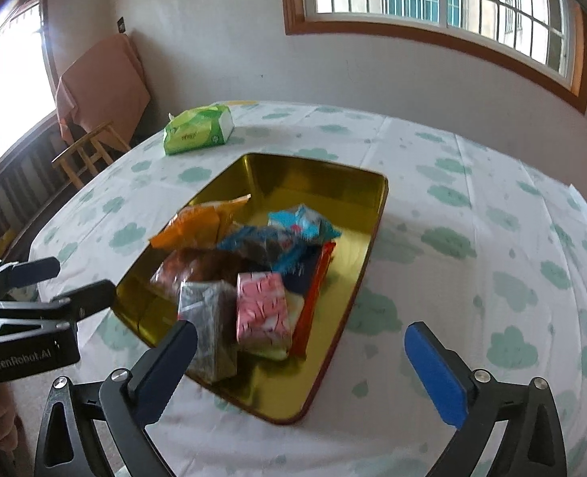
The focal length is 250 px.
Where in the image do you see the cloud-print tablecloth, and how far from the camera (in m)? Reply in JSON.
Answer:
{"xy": [479, 260], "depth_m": 0.210}

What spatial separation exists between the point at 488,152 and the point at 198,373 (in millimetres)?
603

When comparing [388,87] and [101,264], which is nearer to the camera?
[101,264]

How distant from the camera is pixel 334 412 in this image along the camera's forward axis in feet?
0.451

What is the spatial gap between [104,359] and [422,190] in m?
0.420

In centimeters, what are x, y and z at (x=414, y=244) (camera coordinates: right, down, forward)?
(12.5, 0.5, 23.4)

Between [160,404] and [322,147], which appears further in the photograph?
[322,147]

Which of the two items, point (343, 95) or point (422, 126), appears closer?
point (422, 126)

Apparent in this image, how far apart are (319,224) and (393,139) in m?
0.332

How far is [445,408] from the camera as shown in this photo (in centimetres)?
5.9

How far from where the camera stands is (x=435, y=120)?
918mm

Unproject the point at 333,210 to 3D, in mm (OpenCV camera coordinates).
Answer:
(45, -32, 277)

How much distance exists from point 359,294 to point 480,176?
1.051 feet

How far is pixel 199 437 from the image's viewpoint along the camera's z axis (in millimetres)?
126

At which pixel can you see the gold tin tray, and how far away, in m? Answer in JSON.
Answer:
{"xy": [339, 179], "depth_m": 0.264}

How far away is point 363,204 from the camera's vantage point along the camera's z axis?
0.888 feet

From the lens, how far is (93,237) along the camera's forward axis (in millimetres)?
295

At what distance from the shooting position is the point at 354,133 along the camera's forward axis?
426mm

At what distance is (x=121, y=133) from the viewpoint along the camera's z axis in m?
1.619
